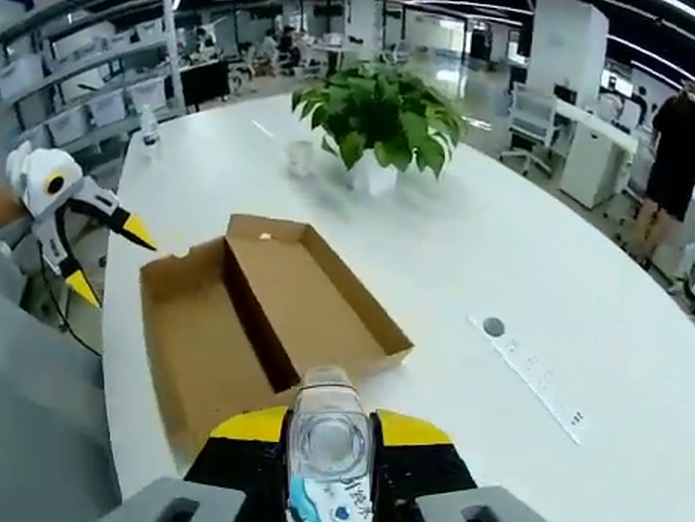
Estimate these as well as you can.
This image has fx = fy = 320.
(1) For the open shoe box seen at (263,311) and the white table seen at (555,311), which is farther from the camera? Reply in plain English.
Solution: The white table is farther.
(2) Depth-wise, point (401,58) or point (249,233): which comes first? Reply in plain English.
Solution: Point (249,233), by the look of it.
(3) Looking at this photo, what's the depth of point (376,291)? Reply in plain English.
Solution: It's about 0.531 m away.
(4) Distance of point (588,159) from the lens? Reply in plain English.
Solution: The camera is 2.167 m from point (588,159).
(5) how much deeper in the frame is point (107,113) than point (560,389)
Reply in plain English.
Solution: Roughly 1.205 m.
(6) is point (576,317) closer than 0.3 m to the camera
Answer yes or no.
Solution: no
